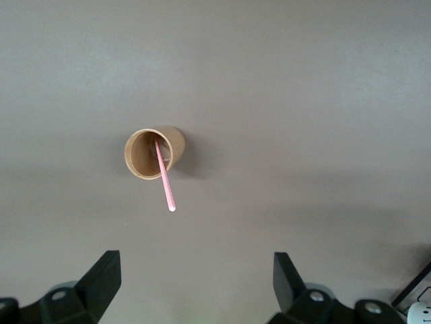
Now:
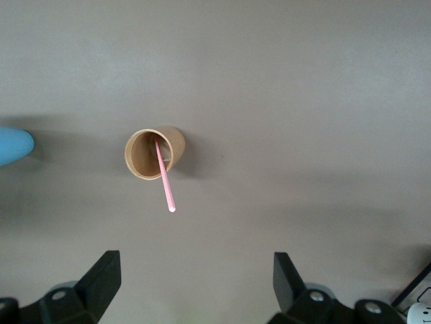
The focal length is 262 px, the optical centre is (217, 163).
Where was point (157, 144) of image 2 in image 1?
[157, 143]
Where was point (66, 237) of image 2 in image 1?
[65, 237]
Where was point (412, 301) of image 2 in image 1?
[412, 300]
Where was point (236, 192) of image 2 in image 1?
[236, 191]
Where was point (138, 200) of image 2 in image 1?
[138, 199]
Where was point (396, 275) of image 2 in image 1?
[397, 274]
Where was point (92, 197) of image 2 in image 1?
[92, 197]
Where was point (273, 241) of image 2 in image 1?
[274, 241]
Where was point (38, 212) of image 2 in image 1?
[38, 213]
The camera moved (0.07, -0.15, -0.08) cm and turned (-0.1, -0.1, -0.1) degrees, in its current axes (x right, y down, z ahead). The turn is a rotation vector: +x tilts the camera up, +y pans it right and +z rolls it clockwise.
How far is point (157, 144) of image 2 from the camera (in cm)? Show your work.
In image 1: (157, 143)
Lens distortion: small
Corrected for the turn = (157, 143) rotated by (0.1, 0.1, 0.1) degrees = (158, 142)
Parallax in y = 142 − 144 = -2 px, too small to triangulate
Depth by eye ≈ 49.0 cm
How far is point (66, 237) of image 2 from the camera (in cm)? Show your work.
In image 1: (65, 237)
Lens distortion: small
Corrected for the turn = (65, 237) rotated by (0.1, 0.1, 0.1) degrees = (66, 236)
Parallax in y = 236 − 237 = -1 px, too small to triangulate
Depth by eye ≈ 58.8 cm
